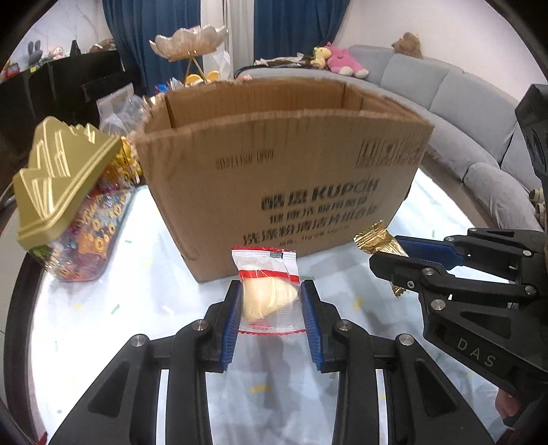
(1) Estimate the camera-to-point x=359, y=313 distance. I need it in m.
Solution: 0.174 metres, roughly.
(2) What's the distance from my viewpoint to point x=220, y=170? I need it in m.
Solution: Maybe 0.111 metres.
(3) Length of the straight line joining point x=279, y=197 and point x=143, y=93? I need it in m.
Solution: I get 2.520 metres.
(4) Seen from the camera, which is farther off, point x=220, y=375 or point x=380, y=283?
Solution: The farther one is point x=380, y=283.
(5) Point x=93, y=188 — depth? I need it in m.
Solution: It's 0.186 metres away.
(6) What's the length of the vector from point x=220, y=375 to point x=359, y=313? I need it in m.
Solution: It's about 0.134 metres.
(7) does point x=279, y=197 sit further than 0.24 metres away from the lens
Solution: No.
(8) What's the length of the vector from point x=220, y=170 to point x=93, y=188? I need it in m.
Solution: Approximately 0.206 metres.
